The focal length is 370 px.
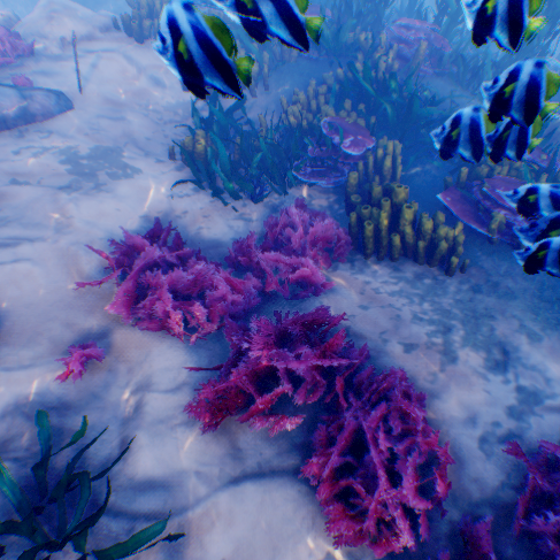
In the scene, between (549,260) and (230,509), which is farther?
(230,509)

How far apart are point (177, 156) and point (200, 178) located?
3.22 ft

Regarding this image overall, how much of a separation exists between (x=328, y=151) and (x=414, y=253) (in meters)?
2.42

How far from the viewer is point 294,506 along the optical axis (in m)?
2.84

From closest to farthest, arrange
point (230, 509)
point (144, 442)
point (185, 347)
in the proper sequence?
point (230, 509) → point (144, 442) → point (185, 347)

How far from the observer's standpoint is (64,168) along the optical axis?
6.06 metres

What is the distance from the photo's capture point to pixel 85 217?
5.34 m

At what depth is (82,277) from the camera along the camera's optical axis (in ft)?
14.9

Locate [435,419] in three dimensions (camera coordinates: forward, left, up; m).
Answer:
(3.22, -1.41, -1.28)

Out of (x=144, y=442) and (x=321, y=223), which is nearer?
(x=144, y=442)

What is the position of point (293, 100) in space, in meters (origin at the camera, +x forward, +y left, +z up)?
(7.53, -0.28, 3.44)

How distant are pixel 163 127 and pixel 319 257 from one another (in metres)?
4.76

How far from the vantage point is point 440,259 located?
5004 millimetres

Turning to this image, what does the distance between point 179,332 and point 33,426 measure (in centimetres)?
157

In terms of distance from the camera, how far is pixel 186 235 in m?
5.42

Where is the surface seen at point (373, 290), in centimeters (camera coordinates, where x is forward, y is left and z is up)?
(472, -120, -16)

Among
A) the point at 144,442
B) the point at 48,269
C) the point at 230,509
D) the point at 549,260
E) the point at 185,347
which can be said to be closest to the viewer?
the point at 549,260

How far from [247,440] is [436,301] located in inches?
110

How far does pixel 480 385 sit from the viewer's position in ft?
11.4

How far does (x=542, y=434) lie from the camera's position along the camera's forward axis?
3.11 meters

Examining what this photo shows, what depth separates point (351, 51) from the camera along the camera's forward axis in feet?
27.7

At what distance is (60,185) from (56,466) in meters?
4.25
